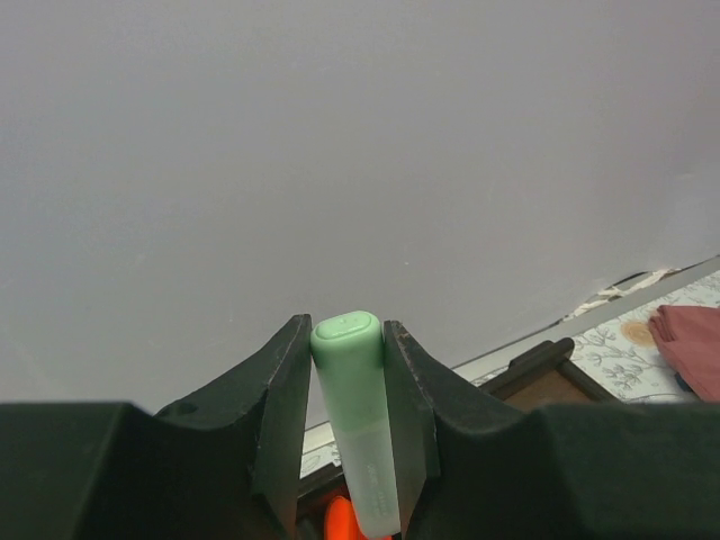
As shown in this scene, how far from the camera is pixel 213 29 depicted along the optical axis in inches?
9.11

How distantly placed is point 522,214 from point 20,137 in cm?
37.9

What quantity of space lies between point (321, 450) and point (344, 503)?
7.41 inches

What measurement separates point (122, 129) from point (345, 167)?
14.0 centimetres

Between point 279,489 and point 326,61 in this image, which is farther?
point 326,61

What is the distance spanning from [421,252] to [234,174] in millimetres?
174

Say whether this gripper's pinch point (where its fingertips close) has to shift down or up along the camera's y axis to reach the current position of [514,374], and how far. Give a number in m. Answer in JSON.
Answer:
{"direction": "down", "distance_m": 0.041}

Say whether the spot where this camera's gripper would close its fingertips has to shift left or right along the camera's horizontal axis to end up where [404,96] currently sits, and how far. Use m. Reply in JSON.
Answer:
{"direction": "right", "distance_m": 0.037}

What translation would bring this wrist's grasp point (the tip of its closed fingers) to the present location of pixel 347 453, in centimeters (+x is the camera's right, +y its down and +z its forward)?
(0.0, 4.6, 0.8)

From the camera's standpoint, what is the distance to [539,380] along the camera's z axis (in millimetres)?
267

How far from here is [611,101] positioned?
380 mm

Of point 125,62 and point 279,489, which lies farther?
point 125,62

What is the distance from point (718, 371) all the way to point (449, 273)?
247mm

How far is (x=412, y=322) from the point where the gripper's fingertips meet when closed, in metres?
0.274

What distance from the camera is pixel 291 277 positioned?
338mm

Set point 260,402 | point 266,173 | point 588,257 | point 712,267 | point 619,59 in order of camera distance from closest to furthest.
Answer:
1. point 260,402
2. point 266,173
3. point 619,59
4. point 588,257
5. point 712,267

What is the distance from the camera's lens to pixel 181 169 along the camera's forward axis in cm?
26.5

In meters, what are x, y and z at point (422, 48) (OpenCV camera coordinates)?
(0.046, -0.146, 0.285)

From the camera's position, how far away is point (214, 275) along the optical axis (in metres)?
0.310

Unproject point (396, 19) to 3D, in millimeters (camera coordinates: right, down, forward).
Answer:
(28, -156, 268)

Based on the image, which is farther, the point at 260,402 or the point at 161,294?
the point at 161,294

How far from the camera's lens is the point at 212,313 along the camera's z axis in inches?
12.76

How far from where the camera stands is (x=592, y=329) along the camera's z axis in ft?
1.547

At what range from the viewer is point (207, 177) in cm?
27.4

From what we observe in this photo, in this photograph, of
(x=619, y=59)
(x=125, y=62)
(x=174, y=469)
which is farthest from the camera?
(x=619, y=59)

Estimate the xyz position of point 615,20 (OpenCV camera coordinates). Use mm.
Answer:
(204, -195, 336)

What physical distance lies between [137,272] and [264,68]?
152 millimetres
